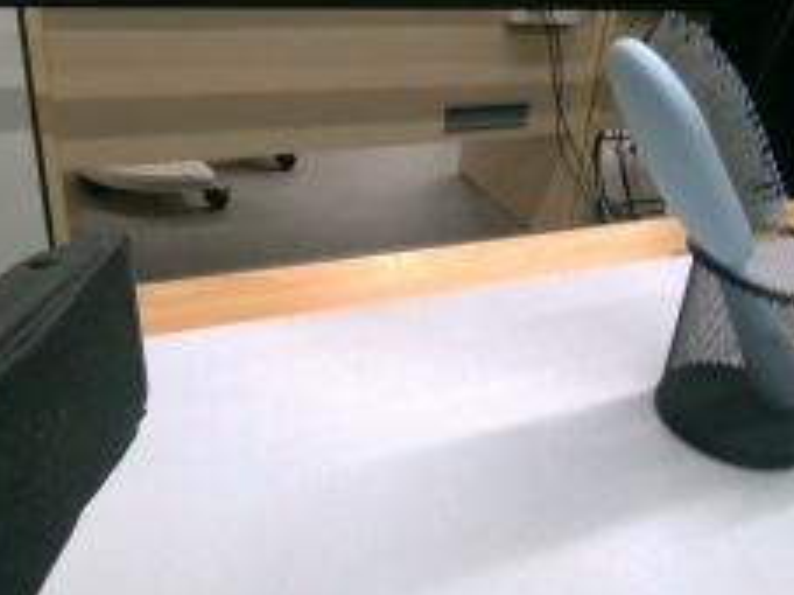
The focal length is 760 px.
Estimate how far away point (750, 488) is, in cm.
36.1
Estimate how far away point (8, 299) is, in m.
0.075
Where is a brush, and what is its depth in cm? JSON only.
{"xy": [711, 162], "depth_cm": 29.7}
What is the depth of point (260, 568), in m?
0.297
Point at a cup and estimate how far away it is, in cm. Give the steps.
Pixel: (743, 432)
Edges: (734, 464), (789, 229)
Size in pixels = √((789 − 734)² + (464 − 229)²) = 241 px
Physical size ≈ 12.6 cm
Depth = focal length × physical size / size in pixels = 760 × 12.6 / 241 = 39.7 cm
